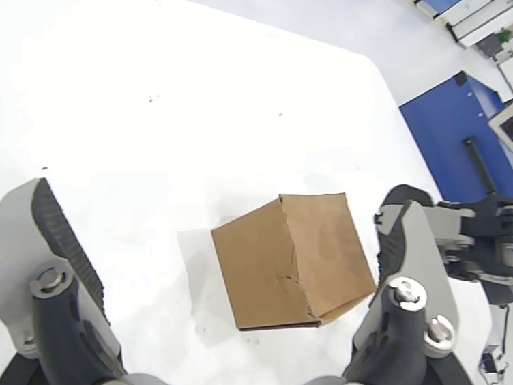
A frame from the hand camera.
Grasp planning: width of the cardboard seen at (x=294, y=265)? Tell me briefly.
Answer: In reality, the cardboard seen at (x=294, y=265) is 10.9 cm wide.
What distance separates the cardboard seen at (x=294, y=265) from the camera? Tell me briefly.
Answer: In camera coordinates, the cardboard seen at (x=294, y=265) has a depth of 21.1 cm.
